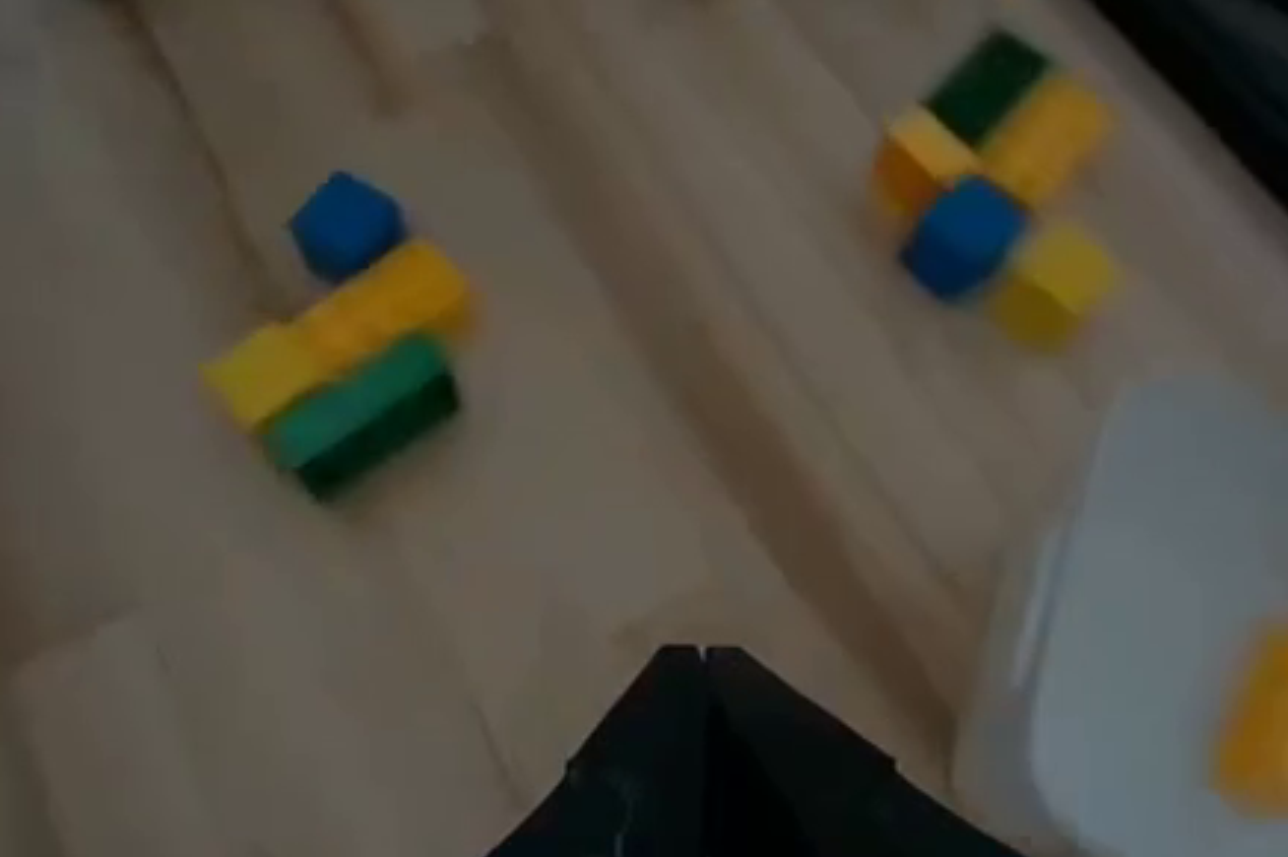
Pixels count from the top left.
the green block at 353,424 real-world length (cm): 6.4
range the green block at 353,424 to the blue cube at 347,223 (cm): 8.3
gripper opening for the green block at 353,424 (cm): 3.0
breadth of the blue cube at 347,223 (cm): 3.9
